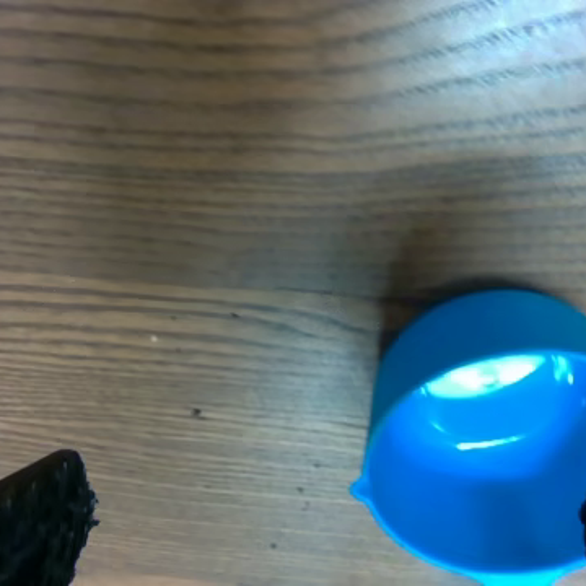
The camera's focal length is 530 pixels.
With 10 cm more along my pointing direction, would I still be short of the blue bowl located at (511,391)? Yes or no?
no
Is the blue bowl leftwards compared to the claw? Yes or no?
no
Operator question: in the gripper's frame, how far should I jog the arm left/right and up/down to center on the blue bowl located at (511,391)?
right 5.9 cm and down 4.2 cm
